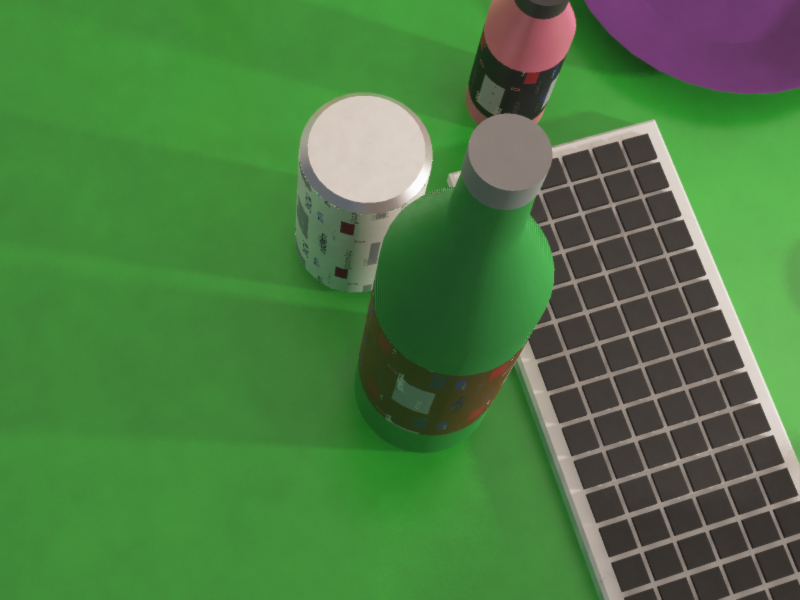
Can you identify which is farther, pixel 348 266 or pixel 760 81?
pixel 760 81

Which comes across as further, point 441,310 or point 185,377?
point 185,377

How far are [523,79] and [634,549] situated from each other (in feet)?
0.855

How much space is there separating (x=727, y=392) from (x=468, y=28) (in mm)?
270

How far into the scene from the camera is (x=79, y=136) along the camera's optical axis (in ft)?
2.642

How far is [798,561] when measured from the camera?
2.433 ft

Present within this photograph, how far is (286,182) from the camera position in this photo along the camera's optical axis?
0.807m

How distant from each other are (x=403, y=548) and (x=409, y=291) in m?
0.214

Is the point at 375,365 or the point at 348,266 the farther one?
the point at 348,266

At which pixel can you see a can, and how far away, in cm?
(356,184), 67.7 cm

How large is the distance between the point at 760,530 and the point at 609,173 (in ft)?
0.720

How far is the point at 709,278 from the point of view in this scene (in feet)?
2.609

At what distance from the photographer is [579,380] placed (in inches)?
30.18

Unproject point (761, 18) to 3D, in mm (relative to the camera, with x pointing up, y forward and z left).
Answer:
(175, 868, -225)

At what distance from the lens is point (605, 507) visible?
0.742 metres

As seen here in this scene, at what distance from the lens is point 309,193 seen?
0.690m

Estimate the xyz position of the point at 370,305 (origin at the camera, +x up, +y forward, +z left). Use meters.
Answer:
(-0.003, 0.644, 0.014)

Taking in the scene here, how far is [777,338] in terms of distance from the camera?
802 millimetres
